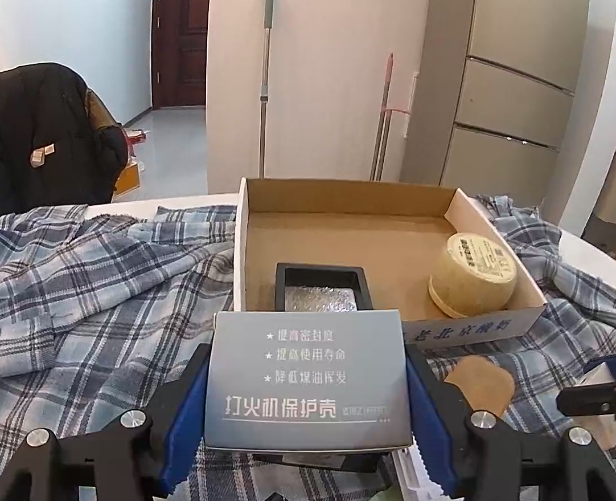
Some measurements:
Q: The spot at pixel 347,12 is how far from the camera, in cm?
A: 124.0 cm
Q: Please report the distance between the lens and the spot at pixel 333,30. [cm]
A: 128.7 cm
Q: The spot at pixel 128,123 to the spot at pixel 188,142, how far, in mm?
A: 1012 mm
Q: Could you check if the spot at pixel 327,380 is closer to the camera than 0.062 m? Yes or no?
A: no
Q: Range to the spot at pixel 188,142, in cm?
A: 281.0 cm
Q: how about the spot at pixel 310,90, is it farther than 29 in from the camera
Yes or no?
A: yes
